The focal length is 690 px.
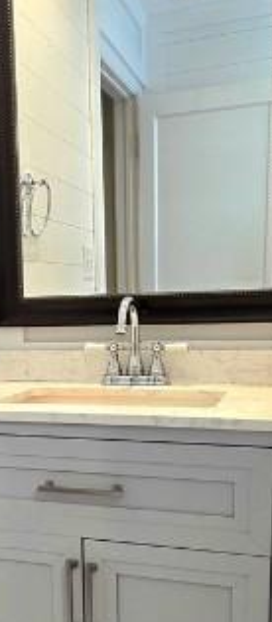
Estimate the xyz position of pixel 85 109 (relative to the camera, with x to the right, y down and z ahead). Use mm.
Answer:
(-133, -497, 1849)

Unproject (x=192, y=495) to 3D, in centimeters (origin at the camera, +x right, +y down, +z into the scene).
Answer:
(10, 34, 122)

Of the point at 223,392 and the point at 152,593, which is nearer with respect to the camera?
the point at 152,593

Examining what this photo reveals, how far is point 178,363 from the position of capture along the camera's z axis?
1.72m

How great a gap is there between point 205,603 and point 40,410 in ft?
1.57

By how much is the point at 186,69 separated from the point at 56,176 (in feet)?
1.33

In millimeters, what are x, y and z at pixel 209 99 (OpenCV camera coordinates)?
(166, -478, 1732)

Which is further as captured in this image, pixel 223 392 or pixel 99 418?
pixel 223 392

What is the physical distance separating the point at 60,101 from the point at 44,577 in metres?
1.20

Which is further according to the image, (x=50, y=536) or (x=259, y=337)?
(x=259, y=337)

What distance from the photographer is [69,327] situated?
1825 mm

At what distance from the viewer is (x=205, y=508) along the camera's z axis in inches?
47.8

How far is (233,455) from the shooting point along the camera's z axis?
3.91 feet

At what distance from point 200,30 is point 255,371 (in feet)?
2.62

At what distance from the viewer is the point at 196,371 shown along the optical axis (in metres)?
1.71

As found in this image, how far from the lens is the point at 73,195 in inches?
72.9

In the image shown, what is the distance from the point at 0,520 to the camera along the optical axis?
134cm

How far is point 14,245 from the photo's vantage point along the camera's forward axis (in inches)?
72.7

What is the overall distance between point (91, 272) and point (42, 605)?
0.85 metres

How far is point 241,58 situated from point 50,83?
1.62ft

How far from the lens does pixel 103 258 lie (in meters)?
1.80
